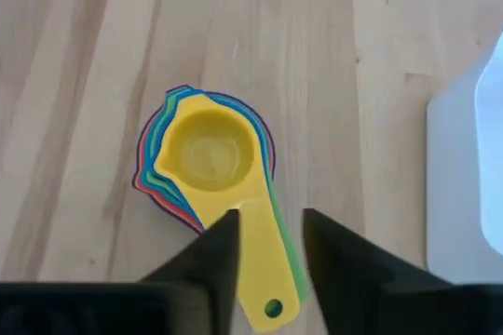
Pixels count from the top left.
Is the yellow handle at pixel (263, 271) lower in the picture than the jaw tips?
yes
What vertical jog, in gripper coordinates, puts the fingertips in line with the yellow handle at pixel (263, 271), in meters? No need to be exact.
down: 0.04
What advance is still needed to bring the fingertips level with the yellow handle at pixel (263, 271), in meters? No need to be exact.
0.03
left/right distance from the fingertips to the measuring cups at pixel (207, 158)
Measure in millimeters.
left: 29
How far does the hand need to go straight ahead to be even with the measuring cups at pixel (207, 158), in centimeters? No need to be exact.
7
